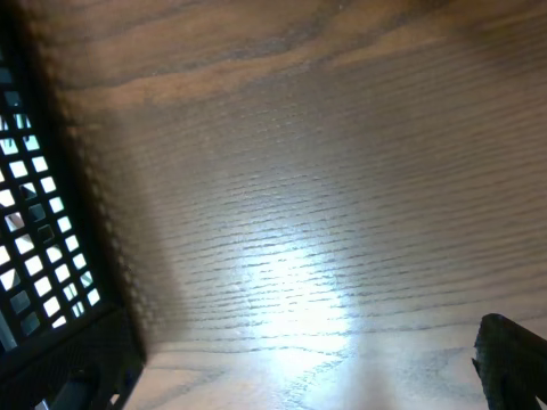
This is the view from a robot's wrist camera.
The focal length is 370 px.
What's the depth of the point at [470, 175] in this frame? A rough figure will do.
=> 0.19 metres
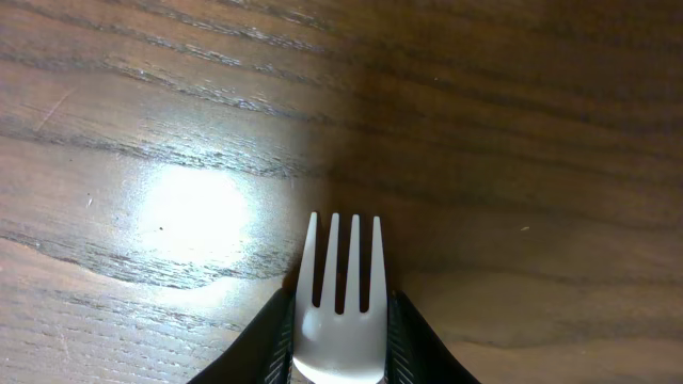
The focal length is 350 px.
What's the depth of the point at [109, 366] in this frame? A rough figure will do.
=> 0.11 metres
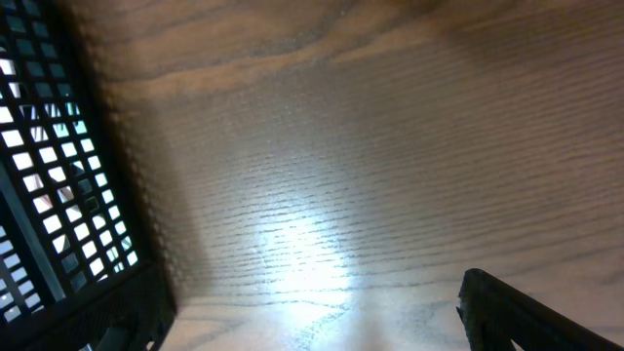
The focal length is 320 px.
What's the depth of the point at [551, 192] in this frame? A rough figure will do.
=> 0.20 metres
